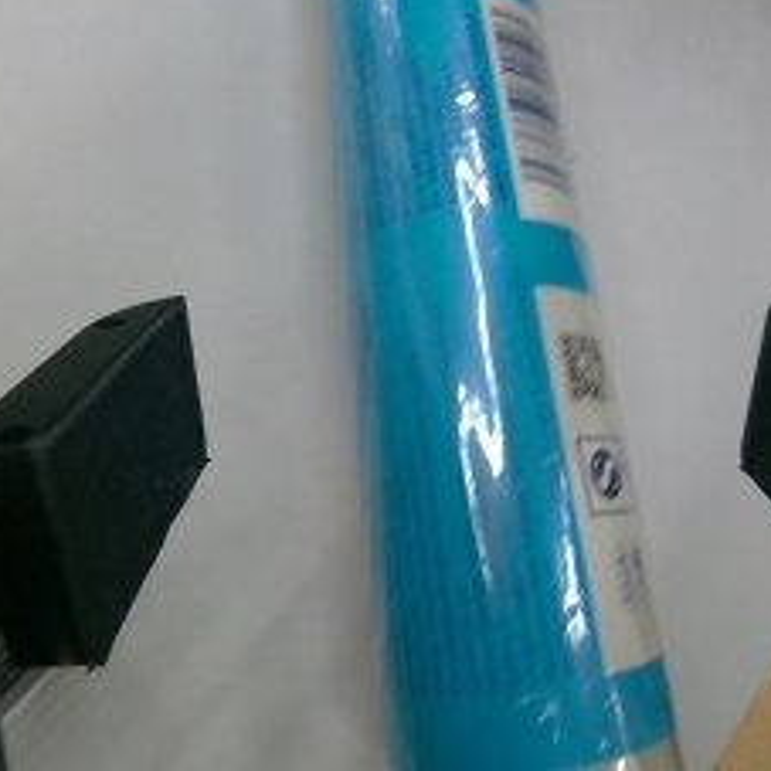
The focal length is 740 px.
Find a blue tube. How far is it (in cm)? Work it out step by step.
Position in the image: (477, 348)
Edges: (372, 384), (603, 349)
Size in the image = sqrt((603 - 372)^2 + (384 - 349)^2) = 234 px
True size: about 4.9 cm
Depth = focal length * true size / size in the image = 740 * 4.9 / 234 = 15.5 cm
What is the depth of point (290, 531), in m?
0.189
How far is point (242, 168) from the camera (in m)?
0.217
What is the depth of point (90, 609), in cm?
7.5
